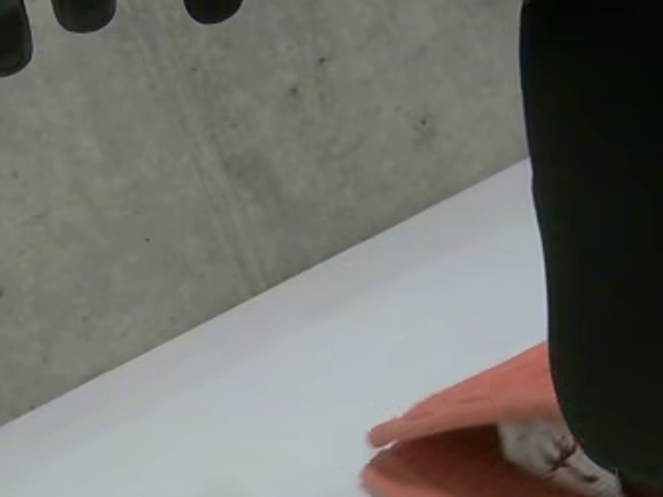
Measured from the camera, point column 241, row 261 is 671 mm away.
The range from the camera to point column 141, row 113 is 637 mm.
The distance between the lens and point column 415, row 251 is 594 mm.
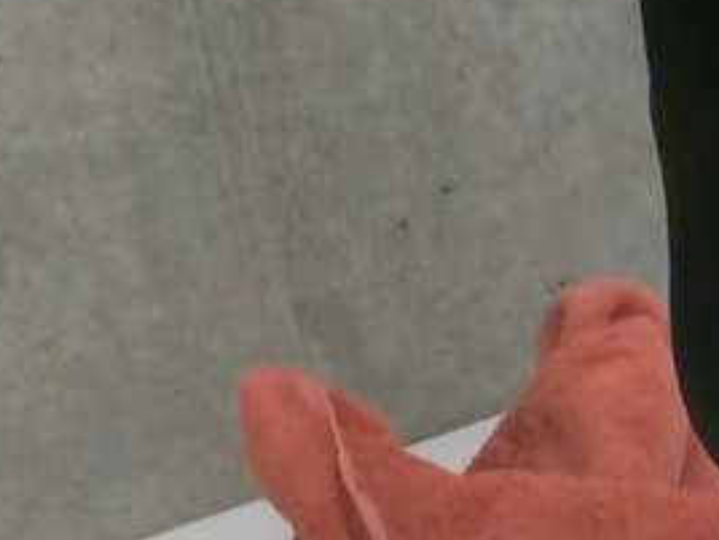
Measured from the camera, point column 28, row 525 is 649 mm away.
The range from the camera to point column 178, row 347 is 676 mm.
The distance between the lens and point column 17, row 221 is 627 mm.
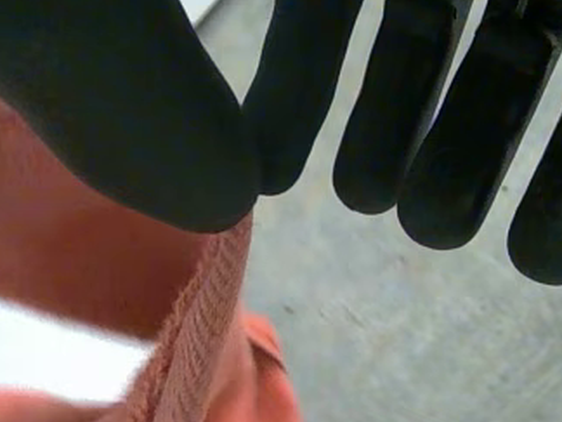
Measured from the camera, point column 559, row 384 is 499 mm away.
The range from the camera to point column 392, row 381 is 570 mm.
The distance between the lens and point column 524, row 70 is 128 mm.
